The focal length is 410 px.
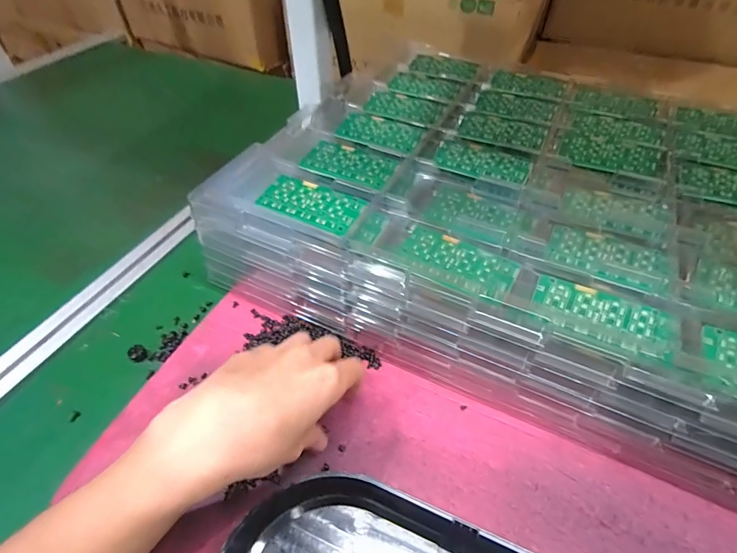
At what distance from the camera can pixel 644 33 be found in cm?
113.1

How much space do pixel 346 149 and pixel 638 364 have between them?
12.40 inches

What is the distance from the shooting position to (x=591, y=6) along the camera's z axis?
1152mm

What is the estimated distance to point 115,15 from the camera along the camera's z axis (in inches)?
46.81

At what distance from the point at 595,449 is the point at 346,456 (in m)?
0.190

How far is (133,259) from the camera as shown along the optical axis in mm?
473

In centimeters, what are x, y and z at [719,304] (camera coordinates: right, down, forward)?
(26.5, 2.1, 31.3)

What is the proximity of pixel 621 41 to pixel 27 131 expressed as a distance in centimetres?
143.0

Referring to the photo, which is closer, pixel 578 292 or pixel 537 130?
pixel 578 292

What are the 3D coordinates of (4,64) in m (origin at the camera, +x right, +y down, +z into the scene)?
(-0.710, -0.413, 0.810)

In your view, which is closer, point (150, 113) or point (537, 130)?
point (537, 130)

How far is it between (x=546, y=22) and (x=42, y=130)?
1298 millimetres

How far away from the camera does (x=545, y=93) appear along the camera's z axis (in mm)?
539

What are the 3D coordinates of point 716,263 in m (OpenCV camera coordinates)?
(0.285, -0.011, 0.339)

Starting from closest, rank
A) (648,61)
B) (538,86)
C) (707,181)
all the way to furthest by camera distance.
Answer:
(707,181)
(538,86)
(648,61)

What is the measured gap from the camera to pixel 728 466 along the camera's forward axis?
276 millimetres

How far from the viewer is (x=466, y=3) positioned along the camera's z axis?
80.1cm

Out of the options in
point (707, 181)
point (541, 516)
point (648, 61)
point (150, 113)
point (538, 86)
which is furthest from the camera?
point (648, 61)

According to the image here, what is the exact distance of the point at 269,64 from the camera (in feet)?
3.464

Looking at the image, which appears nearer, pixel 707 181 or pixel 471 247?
pixel 471 247

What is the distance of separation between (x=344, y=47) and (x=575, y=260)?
16.36 inches

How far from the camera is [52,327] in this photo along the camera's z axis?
0.412 meters

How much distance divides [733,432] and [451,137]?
347 millimetres
